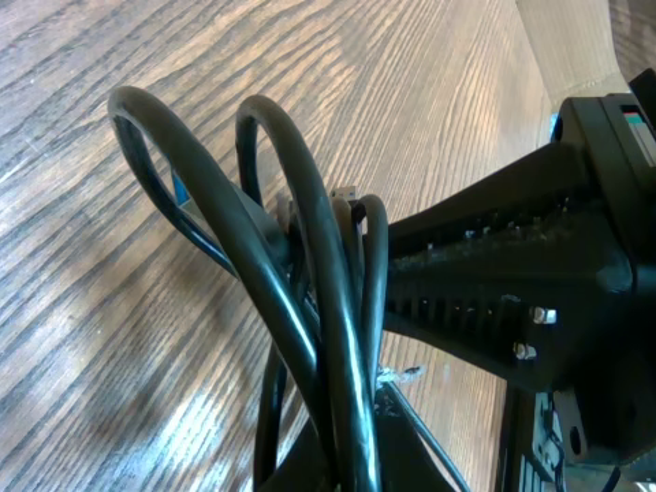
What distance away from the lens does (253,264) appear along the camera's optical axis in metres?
0.069

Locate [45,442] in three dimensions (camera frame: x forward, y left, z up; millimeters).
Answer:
(130, 78, -55)

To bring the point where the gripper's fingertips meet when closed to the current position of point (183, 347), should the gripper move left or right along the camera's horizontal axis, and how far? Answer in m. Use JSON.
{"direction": "left", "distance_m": 0.059}

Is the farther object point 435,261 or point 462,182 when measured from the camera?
point 462,182

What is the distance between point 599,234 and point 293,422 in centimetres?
15.0

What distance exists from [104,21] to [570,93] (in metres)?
0.812

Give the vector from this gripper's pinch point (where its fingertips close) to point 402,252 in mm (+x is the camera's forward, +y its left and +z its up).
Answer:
(31, -14, 32)

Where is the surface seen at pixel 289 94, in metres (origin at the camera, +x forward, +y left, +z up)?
(0.232, 0.020, 0.078)

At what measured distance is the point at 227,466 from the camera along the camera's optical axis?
17.1cm

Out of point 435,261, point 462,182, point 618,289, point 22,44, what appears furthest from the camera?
point 462,182

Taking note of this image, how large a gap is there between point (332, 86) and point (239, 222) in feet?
0.704

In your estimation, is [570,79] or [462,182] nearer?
[462,182]

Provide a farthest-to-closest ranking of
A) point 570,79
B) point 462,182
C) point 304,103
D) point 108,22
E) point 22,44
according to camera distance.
point 570,79, point 462,182, point 304,103, point 108,22, point 22,44

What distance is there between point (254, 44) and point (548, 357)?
7.46 inches

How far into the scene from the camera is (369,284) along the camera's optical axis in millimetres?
88

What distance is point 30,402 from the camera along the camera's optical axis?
0.423ft

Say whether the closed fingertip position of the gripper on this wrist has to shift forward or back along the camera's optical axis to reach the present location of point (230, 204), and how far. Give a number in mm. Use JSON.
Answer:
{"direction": "back", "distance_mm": 25}

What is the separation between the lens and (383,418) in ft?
0.241

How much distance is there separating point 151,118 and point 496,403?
1.224 ft

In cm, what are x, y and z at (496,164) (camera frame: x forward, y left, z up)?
(47.5, -18.7, 9.0)

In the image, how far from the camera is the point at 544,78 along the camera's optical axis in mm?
757

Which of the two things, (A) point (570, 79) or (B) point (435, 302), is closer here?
(B) point (435, 302)

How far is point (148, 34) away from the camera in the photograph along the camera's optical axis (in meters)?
0.176

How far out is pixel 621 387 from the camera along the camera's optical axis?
0.111 metres

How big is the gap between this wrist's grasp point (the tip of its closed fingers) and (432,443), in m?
0.217

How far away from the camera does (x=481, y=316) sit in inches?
4.95

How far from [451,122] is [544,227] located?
1.029 feet
